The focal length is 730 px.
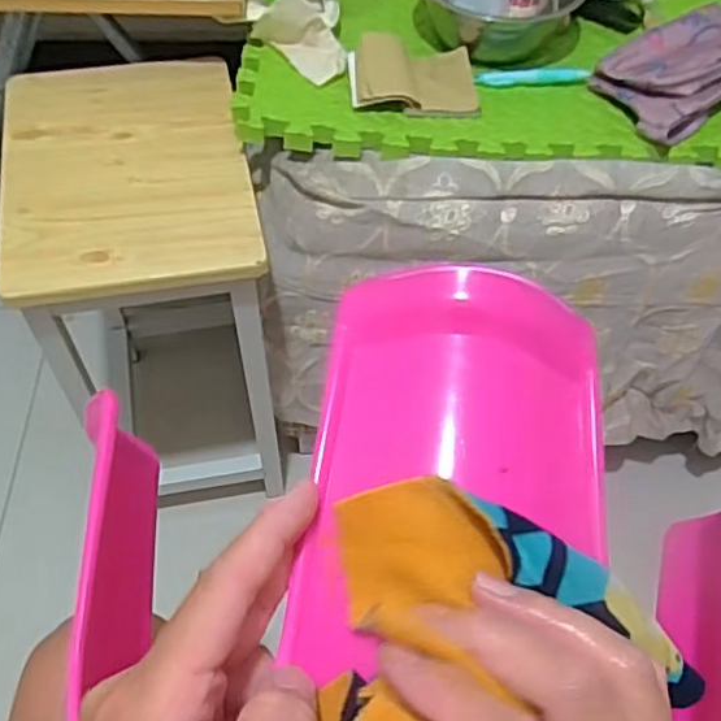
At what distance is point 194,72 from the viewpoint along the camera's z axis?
887 mm

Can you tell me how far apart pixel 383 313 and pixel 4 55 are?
97.6 cm

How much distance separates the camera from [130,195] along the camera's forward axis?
74.9 centimetres

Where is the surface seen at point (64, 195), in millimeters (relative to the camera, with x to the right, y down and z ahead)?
(-285, -150, 748)

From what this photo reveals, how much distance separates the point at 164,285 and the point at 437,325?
1.547ft

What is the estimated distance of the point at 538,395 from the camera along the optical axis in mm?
260

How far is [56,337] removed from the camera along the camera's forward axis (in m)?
0.723

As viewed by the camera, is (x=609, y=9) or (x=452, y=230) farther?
(x=609, y=9)

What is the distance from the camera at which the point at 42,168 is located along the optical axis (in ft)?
2.527

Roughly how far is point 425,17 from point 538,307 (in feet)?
2.613

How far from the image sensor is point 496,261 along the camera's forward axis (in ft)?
2.579

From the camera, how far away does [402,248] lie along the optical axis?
772mm

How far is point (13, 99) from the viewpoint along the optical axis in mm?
851

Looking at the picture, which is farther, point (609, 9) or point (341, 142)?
point (609, 9)

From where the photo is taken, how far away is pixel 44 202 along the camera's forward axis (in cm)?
74.2

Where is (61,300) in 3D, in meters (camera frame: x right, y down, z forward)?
(-0.264, -0.046, 0.670)

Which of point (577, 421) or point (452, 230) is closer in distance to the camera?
point (577, 421)

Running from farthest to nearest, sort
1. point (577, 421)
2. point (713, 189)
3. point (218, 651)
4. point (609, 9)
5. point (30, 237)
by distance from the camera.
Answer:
point (609, 9)
point (713, 189)
point (30, 237)
point (577, 421)
point (218, 651)

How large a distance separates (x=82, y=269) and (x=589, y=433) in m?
0.542

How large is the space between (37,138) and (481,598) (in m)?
0.753

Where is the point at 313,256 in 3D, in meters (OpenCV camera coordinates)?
(-0.048, -0.099, 0.792)

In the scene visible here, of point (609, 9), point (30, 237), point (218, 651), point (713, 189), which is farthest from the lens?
point (609, 9)

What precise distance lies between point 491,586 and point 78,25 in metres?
1.375
